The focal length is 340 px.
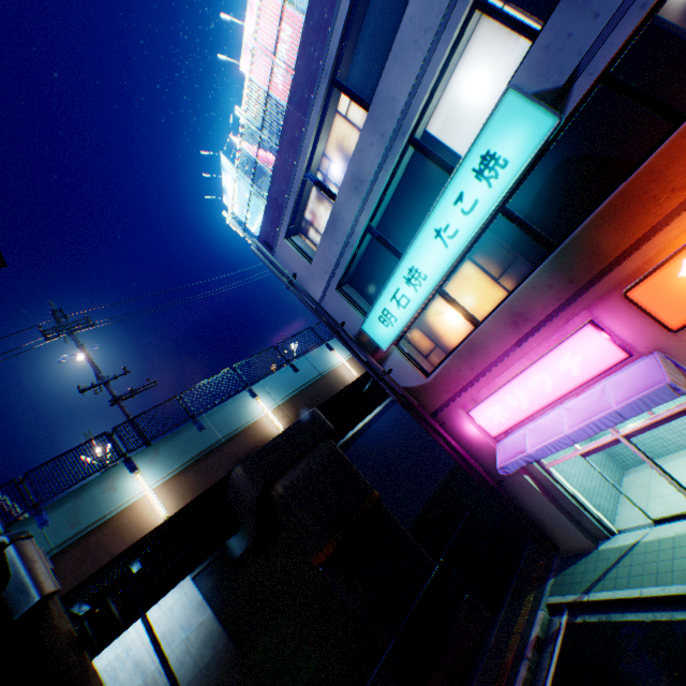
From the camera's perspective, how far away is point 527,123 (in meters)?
7.01

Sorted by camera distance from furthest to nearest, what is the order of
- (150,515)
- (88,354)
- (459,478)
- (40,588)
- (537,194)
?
(459,478) → (88,354) → (150,515) → (537,194) → (40,588)

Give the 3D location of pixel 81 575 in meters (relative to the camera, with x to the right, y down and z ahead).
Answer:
(-7.51, 6.68, 9.88)

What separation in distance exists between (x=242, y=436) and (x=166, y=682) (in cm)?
1180

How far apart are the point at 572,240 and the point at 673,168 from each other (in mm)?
1819

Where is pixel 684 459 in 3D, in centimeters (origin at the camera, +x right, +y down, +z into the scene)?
(1001, 341, 1005)

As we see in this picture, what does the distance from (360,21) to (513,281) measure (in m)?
7.91

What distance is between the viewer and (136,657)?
15258 millimetres

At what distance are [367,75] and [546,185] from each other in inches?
227

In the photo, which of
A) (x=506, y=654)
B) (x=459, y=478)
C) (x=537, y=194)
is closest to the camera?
(x=537, y=194)

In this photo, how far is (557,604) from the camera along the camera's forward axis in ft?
31.1

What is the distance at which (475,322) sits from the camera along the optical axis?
31.9ft

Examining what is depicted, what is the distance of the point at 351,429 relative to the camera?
816 inches

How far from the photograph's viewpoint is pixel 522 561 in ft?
39.7

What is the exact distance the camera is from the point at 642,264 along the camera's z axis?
700 centimetres

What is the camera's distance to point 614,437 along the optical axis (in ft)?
28.8

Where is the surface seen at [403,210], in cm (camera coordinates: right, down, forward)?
(184, -401, 1040)

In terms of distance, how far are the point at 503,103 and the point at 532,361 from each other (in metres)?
6.11

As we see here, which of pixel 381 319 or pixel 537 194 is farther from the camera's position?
pixel 381 319

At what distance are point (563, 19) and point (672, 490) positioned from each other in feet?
38.1

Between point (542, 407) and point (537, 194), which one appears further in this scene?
point (542, 407)

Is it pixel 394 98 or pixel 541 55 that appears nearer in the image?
pixel 541 55

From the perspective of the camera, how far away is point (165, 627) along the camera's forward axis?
53.0 ft
